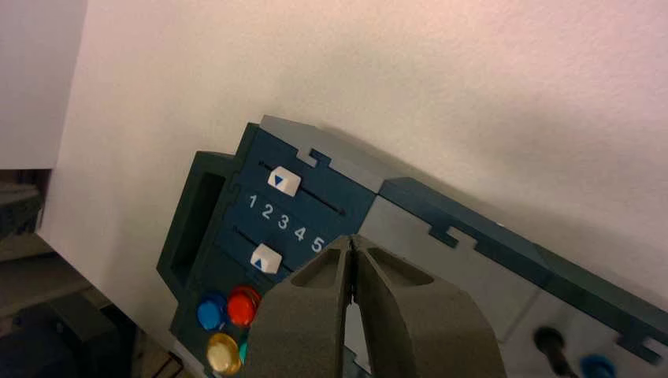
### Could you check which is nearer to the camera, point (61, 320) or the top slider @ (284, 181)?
The top slider @ (284, 181) is the nearer one.

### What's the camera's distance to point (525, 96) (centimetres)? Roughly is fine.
Its depth is about 24 cm.

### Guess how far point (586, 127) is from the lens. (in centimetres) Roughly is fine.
The depth is 23 cm.

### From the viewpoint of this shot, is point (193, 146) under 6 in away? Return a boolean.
False

